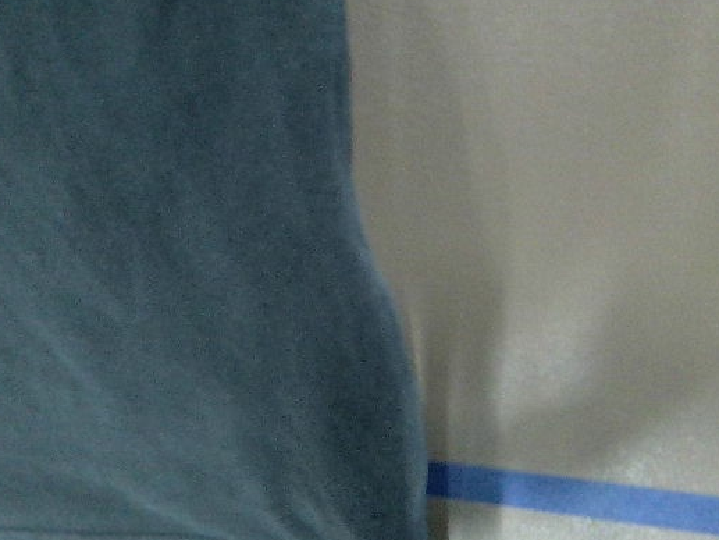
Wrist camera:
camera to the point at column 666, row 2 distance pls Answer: 0.093 meters
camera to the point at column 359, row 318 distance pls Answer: 0.122 meters
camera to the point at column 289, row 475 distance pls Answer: 0.137 meters
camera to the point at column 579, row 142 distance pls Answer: 0.104 meters
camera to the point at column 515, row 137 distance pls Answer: 0.106 meters
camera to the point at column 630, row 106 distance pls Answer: 0.100 meters
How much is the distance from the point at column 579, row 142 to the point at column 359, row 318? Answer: 0.049 meters
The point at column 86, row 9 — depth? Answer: 0.112 meters
